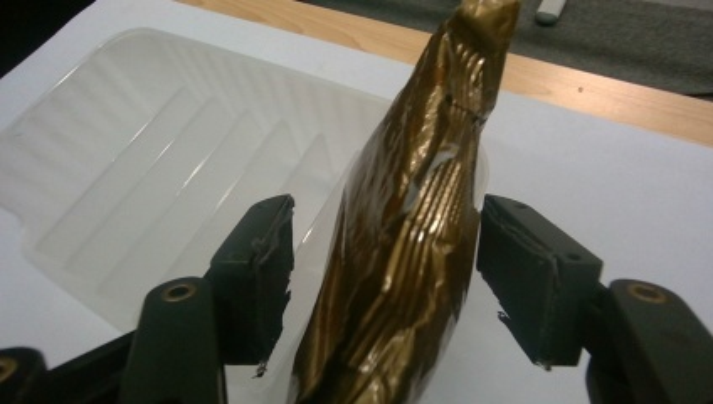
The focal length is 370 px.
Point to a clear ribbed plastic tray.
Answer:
[158, 143]

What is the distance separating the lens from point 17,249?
265 millimetres

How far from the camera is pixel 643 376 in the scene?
51mm

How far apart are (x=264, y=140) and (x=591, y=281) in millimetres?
197

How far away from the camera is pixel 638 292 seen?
65 millimetres

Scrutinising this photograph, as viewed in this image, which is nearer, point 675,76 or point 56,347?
point 56,347

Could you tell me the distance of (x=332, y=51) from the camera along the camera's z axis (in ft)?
1.066

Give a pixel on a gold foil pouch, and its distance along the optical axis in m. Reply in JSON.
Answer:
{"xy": [404, 244], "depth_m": 0.071}

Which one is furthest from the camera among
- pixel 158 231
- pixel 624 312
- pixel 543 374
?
pixel 158 231

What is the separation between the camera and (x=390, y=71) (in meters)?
0.303

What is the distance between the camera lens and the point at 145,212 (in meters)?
0.211

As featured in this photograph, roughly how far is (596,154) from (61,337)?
1.192 ft

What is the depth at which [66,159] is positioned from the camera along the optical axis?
0.715 ft

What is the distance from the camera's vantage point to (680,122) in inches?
10.11

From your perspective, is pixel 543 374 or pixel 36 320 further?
pixel 36 320

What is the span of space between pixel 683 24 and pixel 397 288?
4.515ft

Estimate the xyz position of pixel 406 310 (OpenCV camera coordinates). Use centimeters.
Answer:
(0.9, 2.0, 6.8)

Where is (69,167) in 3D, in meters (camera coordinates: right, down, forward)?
(-0.174, -0.021, 0.220)

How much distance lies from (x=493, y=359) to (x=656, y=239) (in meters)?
0.119
